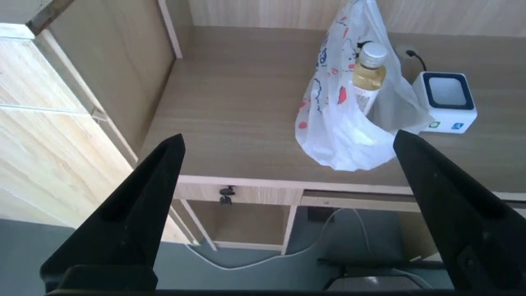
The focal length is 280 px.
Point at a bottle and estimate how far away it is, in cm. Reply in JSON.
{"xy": [370, 73], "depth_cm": 41.1}
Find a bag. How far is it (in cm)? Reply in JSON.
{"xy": [346, 141], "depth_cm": 42.1}
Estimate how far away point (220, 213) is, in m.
1.042
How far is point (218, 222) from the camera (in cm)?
102.0
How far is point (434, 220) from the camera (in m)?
0.101
